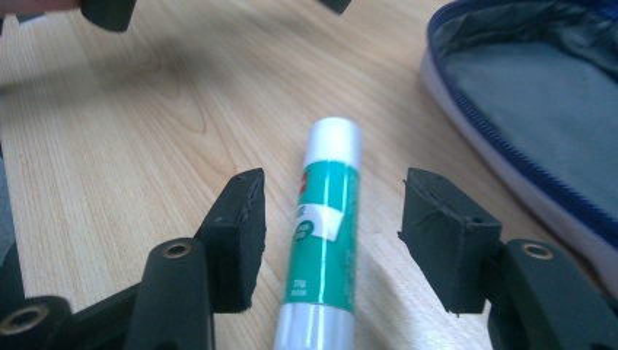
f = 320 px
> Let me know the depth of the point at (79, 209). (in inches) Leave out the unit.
6.0
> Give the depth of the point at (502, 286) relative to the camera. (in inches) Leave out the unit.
2.6
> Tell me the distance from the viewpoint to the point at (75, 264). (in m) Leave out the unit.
0.135
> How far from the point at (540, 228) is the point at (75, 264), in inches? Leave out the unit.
7.9
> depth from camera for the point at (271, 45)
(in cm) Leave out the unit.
22.8
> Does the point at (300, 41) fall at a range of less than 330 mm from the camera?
yep
